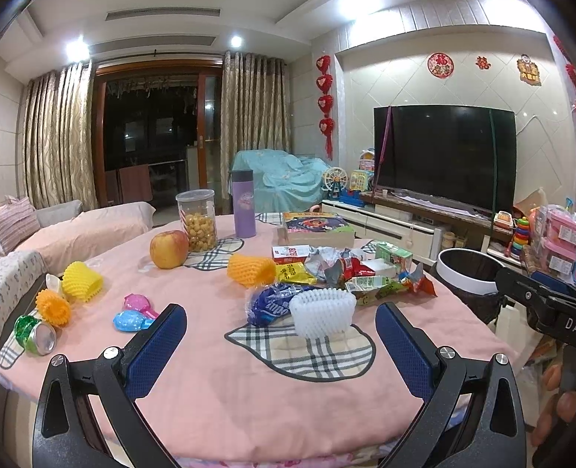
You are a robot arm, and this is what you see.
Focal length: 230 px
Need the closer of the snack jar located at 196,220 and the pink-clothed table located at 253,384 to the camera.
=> The pink-clothed table.
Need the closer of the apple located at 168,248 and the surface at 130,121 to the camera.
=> The apple located at 168,248.
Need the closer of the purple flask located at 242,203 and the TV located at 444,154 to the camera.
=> The purple flask.
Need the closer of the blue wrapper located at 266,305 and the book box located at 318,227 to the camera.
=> The blue wrapper.
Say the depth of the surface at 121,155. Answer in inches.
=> Approx. 102.9 inches.
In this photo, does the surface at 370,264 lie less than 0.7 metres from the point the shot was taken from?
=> Yep.
